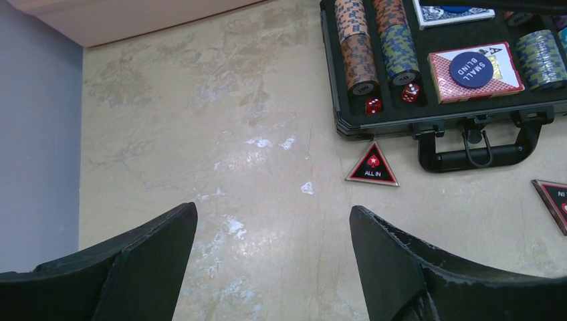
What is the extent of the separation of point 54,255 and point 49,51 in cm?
32.1

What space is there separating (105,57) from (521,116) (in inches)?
24.48

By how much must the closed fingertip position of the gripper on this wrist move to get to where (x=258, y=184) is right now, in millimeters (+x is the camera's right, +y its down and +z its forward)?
(-33, 7, 252)

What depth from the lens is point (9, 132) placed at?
375 millimetres

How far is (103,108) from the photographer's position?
1.534 feet

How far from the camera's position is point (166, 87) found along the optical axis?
1.515 ft

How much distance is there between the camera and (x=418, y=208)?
1.197 ft

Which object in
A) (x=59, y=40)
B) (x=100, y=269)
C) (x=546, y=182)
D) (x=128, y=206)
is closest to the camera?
(x=100, y=269)

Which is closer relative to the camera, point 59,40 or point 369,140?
point 369,140

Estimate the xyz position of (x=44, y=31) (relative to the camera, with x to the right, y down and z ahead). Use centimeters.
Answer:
(-39.1, -21.0, 46.0)

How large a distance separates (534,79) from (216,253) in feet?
1.442

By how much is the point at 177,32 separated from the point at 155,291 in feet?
1.614

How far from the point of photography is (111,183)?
0.428 metres

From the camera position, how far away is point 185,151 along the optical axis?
42.8 cm

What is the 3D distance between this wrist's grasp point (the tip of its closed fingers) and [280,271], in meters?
0.246

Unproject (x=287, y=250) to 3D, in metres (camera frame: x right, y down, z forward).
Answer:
(0.001, 0.114, 0.372)

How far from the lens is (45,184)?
40.4 cm

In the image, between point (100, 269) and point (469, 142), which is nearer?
point (100, 269)

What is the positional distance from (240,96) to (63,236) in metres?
0.326

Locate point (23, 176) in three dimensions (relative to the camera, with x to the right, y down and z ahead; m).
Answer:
(-0.350, 0.020, 0.378)

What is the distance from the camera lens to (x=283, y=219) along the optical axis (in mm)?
383

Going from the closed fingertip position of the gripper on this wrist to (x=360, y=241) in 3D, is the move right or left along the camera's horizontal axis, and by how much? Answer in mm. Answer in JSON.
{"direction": "right", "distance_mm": 40}

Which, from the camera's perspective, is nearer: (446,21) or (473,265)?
(473,265)

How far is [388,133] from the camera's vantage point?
37.2cm

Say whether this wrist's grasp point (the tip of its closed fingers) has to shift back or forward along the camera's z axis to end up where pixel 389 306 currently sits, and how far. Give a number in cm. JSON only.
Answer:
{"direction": "back", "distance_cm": 5.6}

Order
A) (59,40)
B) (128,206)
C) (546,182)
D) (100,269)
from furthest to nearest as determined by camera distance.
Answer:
1. (59,40)
2. (128,206)
3. (546,182)
4. (100,269)

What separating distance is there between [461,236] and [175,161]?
396 mm
